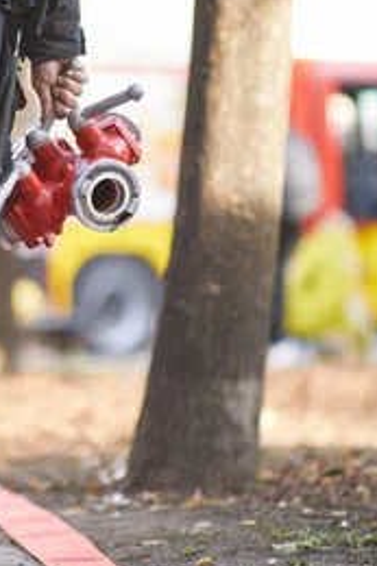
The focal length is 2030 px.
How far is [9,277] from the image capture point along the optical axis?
13.6 m

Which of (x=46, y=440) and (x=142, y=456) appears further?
(x=46, y=440)

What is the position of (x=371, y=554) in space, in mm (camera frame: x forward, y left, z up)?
(4745, -422, -625)

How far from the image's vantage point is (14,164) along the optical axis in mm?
4348

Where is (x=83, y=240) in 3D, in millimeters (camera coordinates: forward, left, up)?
(21037, 1084, 440)

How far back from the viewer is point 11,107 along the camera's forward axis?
4443mm

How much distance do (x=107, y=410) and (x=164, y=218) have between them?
9.99 metres

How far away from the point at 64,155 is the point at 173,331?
195 centimetres

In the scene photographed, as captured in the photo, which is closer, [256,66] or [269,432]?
[256,66]

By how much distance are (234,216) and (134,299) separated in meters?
14.9

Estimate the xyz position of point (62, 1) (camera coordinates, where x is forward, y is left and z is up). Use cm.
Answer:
(452, 28, 63)

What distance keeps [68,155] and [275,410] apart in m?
6.87

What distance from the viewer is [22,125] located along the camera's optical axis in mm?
12303

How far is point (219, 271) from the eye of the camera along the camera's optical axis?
6.26m

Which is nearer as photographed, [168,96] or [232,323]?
[232,323]

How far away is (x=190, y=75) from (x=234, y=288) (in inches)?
27.1

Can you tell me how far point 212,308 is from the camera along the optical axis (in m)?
6.26

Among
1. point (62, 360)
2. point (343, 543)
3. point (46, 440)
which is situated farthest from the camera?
point (62, 360)

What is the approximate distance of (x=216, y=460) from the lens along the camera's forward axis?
622 cm

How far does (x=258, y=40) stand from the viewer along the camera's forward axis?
20.6 feet

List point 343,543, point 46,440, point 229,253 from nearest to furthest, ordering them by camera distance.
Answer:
point 343,543 → point 229,253 → point 46,440

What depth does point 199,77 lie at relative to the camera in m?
6.31

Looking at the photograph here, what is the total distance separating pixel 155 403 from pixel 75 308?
14.6 m
